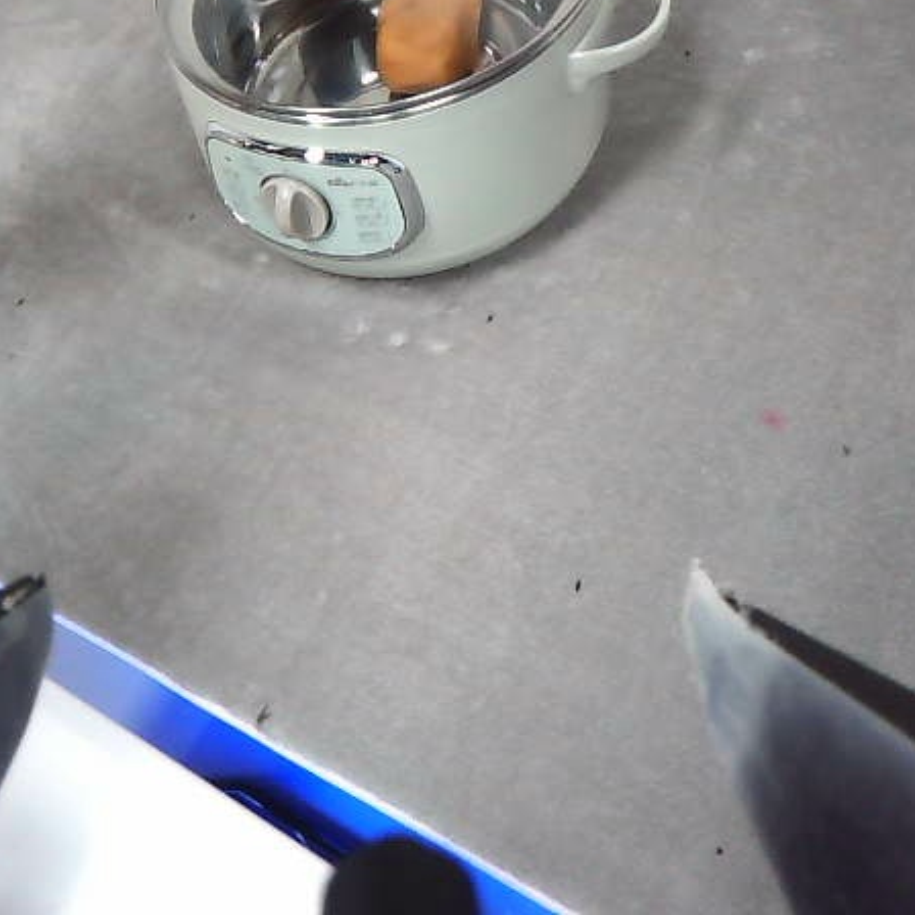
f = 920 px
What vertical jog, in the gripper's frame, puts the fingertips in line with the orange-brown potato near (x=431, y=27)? It's 91 millimeters up in the gripper's frame.
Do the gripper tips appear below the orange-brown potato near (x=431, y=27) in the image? Yes.
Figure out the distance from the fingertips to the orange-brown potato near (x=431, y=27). I estimate 446 millimeters.
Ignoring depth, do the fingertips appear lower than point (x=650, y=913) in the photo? No.
